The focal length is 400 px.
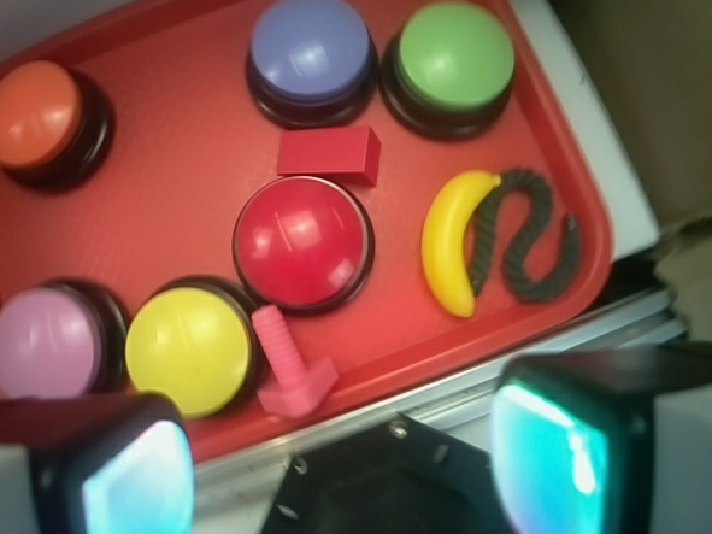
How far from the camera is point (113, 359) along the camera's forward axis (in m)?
0.224

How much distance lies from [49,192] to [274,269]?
0.167m

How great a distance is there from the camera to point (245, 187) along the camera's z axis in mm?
253

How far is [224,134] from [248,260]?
9.4 centimetres

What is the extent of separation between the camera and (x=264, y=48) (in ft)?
0.744

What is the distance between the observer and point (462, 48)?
0.771 feet

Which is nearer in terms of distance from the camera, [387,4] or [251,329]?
[251,329]

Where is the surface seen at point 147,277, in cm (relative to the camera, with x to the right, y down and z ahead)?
(-13.1, 0.7, 24.3)

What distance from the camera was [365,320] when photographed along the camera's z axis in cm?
24.6

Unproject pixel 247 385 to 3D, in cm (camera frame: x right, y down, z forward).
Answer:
(-6.2, 6.7, 22.2)

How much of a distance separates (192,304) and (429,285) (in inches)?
5.39

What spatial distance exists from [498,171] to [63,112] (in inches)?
10.67

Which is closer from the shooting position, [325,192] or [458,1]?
[325,192]

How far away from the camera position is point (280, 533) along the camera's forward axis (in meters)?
0.216

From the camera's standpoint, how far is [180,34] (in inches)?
10.44

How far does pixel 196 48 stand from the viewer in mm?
264

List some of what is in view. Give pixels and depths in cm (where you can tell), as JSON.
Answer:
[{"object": "banana", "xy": [448, 238], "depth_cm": 23.4}, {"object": "rope", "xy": [525, 233]}]
